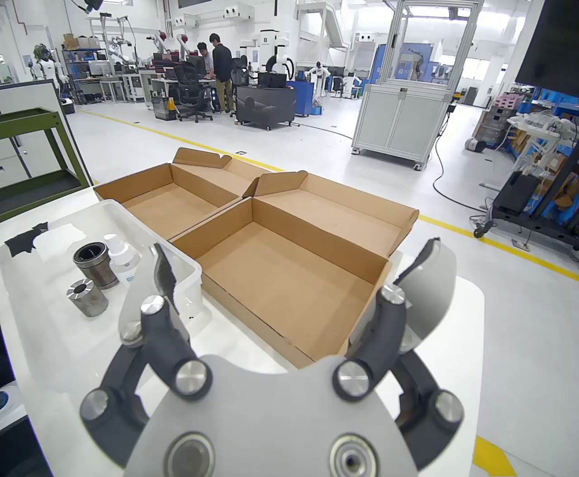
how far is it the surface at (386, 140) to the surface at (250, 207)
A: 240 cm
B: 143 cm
A
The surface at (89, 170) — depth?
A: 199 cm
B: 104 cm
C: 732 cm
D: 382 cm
A
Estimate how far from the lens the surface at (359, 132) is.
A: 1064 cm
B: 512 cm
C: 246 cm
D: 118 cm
C
